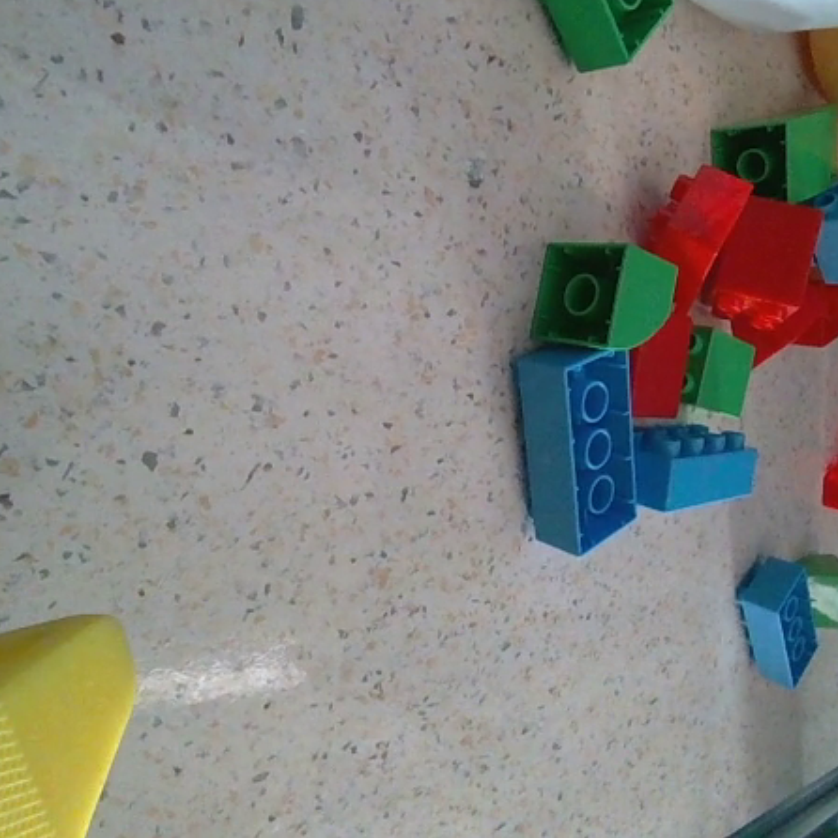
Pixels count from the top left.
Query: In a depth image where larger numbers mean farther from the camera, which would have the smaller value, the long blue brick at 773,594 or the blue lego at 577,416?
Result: the blue lego
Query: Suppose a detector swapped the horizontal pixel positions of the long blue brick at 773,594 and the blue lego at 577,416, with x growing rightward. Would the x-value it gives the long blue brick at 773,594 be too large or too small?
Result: too small
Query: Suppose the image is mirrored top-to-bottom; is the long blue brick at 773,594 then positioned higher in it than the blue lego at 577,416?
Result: yes
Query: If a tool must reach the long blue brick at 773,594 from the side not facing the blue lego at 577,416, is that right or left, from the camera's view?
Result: right
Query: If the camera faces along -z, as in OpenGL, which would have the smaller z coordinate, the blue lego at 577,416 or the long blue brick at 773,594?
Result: the long blue brick
